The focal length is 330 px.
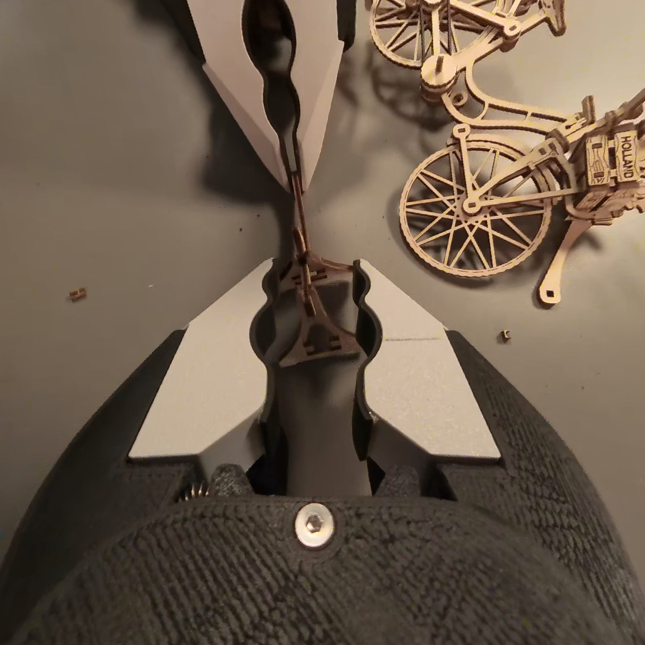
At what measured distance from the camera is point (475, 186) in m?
0.154

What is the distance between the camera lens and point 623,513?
135mm

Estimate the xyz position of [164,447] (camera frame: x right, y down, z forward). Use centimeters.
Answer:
(-3.1, 2.4, 6.7)

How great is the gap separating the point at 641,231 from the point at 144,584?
0.229 m

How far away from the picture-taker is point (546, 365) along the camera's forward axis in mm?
148

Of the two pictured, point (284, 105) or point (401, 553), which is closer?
point (401, 553)

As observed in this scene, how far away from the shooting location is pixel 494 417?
73 millimetres

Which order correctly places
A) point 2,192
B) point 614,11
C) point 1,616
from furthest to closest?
point 614,11, point 2,192, point 1,616

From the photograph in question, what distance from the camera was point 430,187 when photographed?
15.8 centimetres

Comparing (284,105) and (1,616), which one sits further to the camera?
(284,105)

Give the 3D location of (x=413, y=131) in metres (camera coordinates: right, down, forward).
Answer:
(0.051, -0.107, 0.178)

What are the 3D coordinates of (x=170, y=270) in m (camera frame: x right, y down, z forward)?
(-0.074, -0.026, 0.159)

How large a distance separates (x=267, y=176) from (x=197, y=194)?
0.124ft

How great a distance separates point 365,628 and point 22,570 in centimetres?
5.0

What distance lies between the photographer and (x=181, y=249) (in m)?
0.162

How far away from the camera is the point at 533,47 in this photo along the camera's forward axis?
19.3 cm

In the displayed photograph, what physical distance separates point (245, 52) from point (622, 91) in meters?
0.214

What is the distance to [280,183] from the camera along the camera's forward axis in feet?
0.531

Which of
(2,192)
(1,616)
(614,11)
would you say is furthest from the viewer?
(614,11)

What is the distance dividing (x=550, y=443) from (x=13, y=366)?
19.9 cm

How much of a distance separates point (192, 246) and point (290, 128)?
8.8 centimetres

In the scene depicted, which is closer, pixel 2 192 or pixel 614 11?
pixel 2 192

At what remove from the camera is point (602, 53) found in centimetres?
19.1
